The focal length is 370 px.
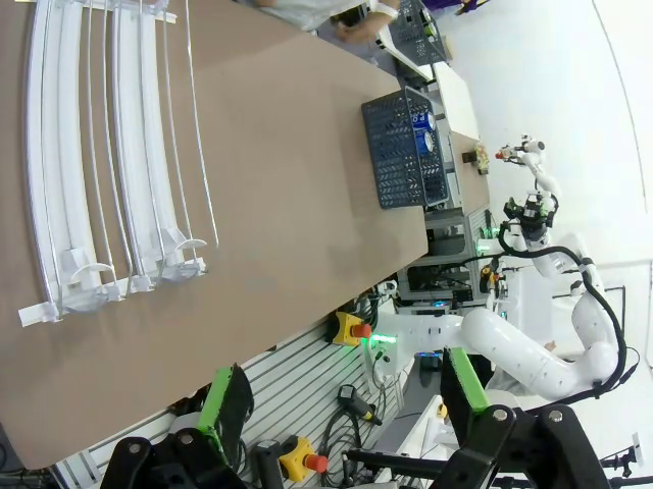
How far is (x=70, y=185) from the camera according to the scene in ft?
1.051

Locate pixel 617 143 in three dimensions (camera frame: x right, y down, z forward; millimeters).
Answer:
(2765, -1026, 2652)

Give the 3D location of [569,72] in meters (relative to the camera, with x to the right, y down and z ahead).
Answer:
(2.314, -1.700, 2.713)

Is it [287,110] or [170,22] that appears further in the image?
[287,110]

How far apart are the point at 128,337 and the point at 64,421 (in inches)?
4.92

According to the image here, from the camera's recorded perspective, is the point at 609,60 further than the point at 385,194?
Yes

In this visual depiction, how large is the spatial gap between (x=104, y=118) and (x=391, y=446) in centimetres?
115.1

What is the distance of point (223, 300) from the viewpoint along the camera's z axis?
498 millimetres

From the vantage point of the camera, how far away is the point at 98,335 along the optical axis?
34.2cm

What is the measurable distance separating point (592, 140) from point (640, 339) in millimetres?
2182

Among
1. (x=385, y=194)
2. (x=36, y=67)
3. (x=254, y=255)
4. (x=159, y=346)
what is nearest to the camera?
(x=36, y=67)

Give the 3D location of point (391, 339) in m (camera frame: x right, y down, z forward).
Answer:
(0.184, 0.257, 1.038)

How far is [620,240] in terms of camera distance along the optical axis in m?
2.856

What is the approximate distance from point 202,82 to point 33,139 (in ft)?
0.889

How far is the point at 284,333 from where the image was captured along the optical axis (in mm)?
596

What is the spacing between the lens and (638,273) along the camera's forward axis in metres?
2.804

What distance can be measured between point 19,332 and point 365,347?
920 mm

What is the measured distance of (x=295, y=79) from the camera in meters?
0.672

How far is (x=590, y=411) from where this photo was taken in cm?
253.9

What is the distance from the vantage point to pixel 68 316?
0.316m

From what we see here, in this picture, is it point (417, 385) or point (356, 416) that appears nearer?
point (356, 416)

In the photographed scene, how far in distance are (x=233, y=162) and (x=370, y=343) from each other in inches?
28.41

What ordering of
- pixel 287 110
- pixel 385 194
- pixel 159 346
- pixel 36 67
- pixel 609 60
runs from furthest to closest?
pixel 609 60, pixel 385 194, pixel 287 110, pixel 159 346, pixel 36 67
